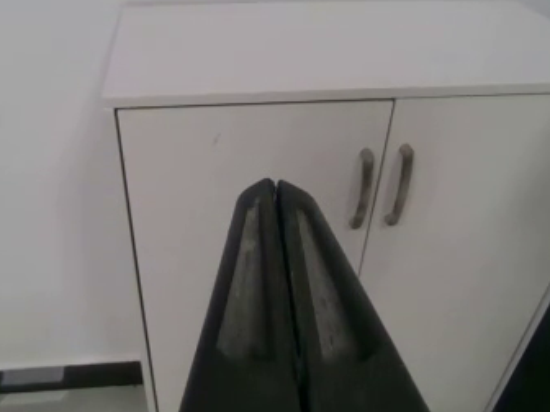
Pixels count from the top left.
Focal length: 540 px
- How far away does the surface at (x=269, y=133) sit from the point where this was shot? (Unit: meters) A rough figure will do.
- It's roughly 0.51 m from the lens.
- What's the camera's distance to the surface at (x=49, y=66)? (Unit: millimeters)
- Close to 693 mm.
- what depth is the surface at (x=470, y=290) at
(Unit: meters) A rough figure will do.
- Roughly 0.69 m from the viewpoint.
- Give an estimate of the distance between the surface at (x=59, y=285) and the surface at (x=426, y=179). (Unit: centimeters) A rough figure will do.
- Somewhere around 66 cm.
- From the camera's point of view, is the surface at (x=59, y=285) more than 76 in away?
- No
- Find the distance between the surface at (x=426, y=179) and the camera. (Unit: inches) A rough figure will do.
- 23 in from the camera.
